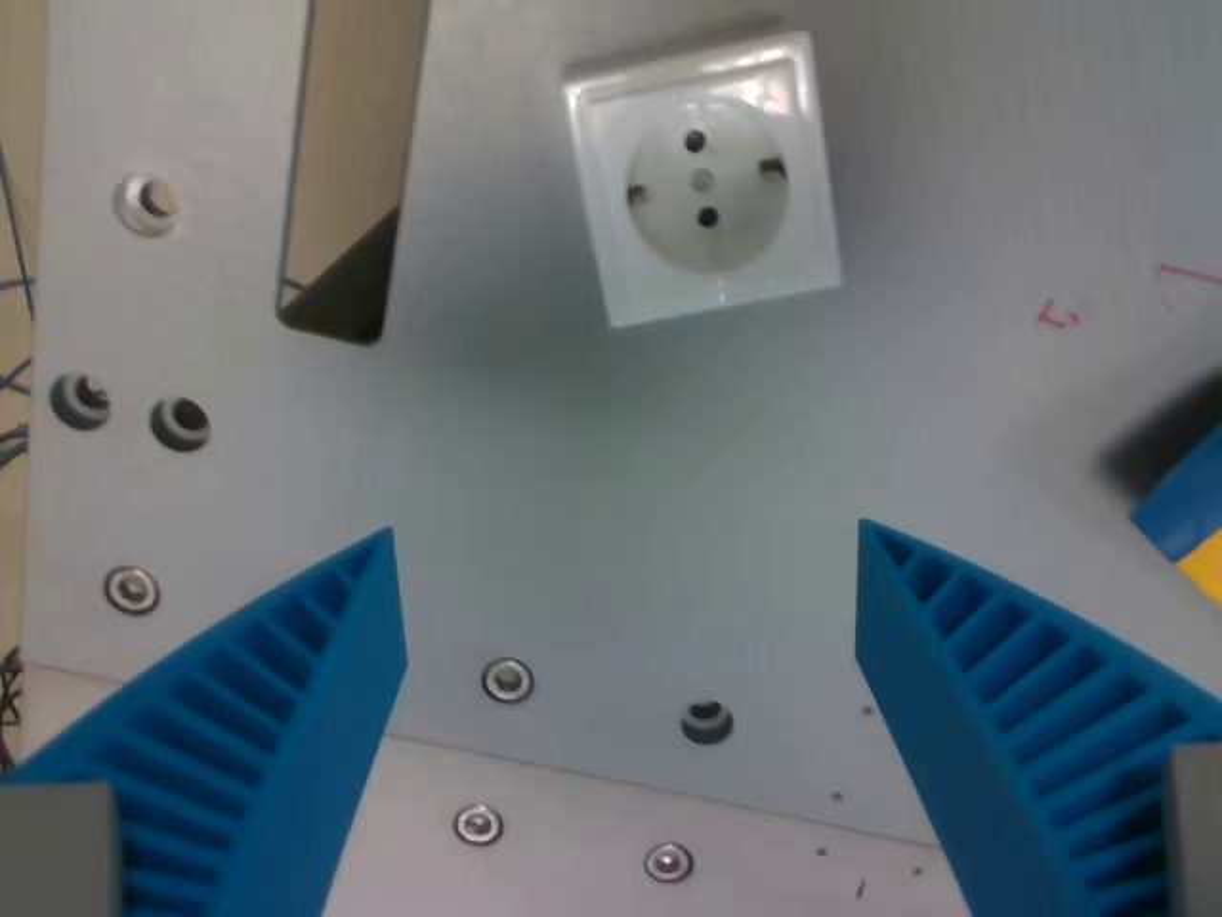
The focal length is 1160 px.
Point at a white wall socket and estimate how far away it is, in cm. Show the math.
Location: (701, 153)
Opposite edges: (685, 53), (730, 303)
Apparent size = sqrt((730 - 685)**2 + (303 - 53)**2) = 254 px
Physical size ~ 6.0 cm
Depth = focal length * physical size / apparent size = 1160 * 6.0 / 254 = 27.4 cm
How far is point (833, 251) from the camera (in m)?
0.29
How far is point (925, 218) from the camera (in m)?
0.34
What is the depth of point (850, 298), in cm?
34.4
